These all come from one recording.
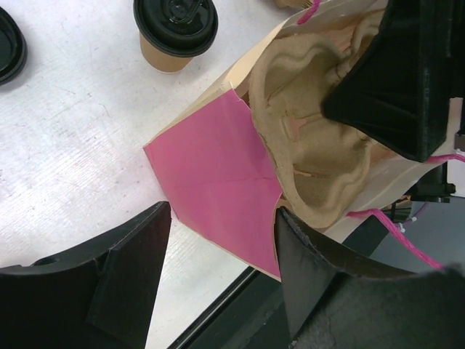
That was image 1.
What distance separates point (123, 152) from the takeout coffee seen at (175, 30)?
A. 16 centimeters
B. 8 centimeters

A

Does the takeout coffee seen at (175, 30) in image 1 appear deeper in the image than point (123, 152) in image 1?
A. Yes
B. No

B

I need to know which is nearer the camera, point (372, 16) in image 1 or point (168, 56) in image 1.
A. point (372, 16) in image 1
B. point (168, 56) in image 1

A

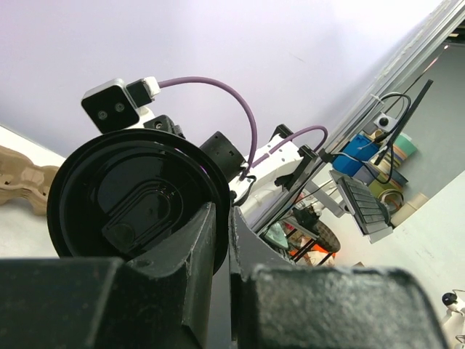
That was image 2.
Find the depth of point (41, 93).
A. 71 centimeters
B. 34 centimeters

A

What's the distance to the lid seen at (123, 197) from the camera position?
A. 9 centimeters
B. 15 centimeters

B

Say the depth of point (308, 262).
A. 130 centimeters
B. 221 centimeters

B

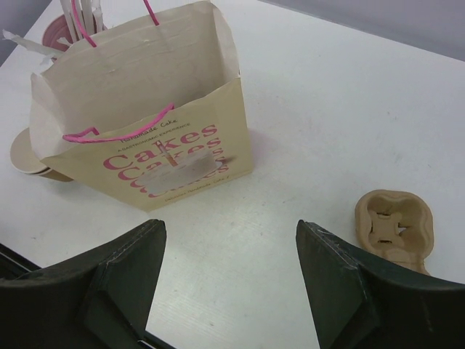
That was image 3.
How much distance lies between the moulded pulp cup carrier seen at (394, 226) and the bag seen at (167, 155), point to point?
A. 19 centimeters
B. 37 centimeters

B

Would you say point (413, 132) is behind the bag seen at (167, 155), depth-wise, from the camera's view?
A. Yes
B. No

A

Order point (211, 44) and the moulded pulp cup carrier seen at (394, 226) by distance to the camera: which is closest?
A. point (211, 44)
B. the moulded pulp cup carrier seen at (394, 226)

A

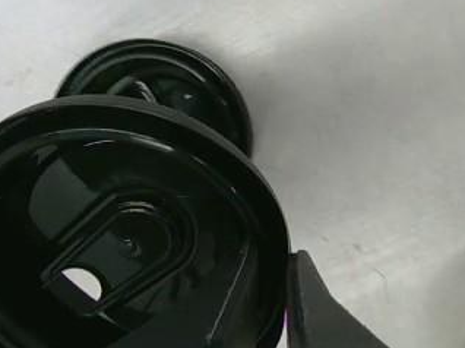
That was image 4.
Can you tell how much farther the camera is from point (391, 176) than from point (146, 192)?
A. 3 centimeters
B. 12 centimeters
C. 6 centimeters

B

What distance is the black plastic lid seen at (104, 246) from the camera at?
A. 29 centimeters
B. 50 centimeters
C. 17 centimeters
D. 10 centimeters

C

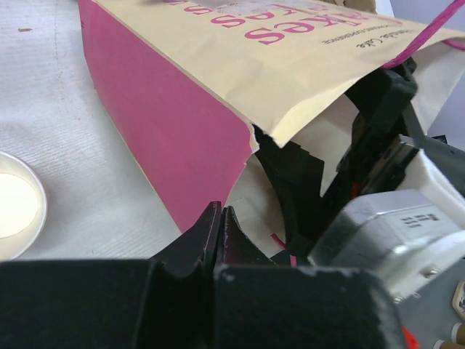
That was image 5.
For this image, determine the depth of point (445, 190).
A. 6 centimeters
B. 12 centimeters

B

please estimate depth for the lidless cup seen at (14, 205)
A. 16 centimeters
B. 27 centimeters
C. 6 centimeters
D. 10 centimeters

B

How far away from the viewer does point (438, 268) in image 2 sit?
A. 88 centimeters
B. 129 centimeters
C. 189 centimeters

C

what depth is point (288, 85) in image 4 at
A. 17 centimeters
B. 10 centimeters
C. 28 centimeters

C

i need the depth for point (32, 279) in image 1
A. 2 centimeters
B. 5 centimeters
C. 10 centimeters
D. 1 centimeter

B

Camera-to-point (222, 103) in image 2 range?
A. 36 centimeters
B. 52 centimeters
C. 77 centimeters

C

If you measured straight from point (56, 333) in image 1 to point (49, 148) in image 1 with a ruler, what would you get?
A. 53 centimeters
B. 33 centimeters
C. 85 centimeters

B

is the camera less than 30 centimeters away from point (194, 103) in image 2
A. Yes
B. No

B

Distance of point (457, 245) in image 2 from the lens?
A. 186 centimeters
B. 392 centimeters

A

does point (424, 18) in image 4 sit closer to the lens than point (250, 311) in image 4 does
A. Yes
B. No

B

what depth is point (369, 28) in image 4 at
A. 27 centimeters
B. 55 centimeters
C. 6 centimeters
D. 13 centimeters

A

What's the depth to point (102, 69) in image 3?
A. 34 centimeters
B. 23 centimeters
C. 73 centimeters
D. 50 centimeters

A

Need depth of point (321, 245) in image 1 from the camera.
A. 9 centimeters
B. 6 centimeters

A

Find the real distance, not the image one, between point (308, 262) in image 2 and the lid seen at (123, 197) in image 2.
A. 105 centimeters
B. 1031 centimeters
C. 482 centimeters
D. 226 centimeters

D

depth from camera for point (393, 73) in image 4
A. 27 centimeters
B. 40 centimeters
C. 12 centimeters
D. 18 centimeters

A

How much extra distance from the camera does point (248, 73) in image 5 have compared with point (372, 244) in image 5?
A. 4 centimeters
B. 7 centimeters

A

